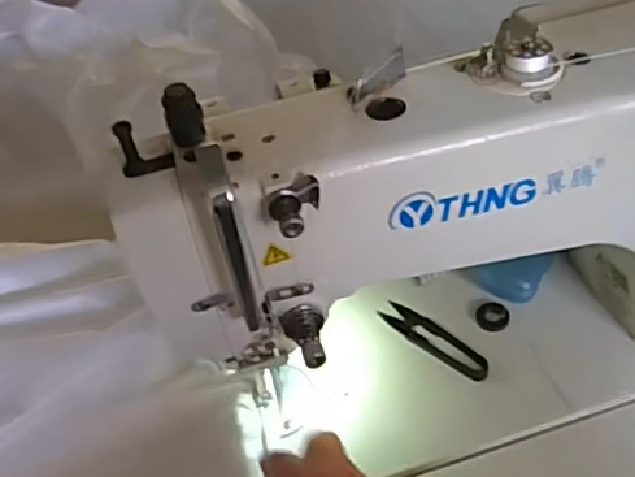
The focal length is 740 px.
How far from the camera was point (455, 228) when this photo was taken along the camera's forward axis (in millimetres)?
405

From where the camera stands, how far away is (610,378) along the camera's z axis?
0.52 metres

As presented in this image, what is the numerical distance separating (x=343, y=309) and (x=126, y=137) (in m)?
0.27

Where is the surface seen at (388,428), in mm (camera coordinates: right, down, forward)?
(52, 134, 533)

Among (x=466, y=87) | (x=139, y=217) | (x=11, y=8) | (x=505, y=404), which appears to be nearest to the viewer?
(x=139, y=217)

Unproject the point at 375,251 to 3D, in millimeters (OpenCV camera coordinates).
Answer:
(33, 6, 406)

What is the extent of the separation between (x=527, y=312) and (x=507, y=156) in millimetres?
214

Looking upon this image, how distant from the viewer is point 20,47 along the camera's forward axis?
166.2cm

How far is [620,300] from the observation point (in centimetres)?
53.1

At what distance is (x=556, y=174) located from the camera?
1.307ft

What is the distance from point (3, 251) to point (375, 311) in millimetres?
287

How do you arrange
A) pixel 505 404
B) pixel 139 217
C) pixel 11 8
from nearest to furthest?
pixel 139 217 → pixel 505 404 → pixel 11 8

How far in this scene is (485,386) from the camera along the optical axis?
53.3 cm

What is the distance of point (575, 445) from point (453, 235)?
0.19 metres

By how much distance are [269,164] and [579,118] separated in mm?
164

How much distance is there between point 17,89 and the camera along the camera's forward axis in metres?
1.52

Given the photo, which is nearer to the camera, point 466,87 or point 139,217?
point 139,217

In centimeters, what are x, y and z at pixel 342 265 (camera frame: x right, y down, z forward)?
(1.4, 1.4, 41.1)

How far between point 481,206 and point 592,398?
0.20m

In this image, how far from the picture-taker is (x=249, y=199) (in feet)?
1.20

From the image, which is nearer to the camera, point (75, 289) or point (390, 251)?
point (390, 251)

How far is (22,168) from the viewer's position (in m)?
1.40

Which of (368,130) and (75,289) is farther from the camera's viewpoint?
(75,289)
